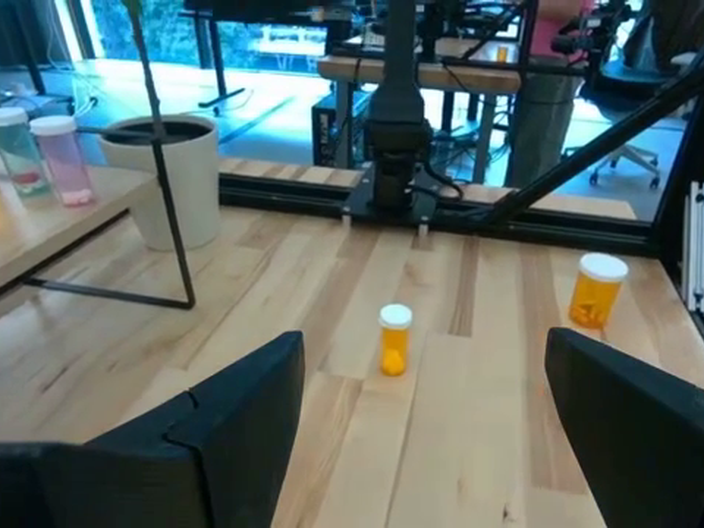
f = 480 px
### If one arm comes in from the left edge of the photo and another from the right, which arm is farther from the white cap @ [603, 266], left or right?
Left

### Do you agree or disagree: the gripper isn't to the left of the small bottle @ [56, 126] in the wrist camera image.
Agree

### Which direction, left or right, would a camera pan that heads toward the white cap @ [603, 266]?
Right

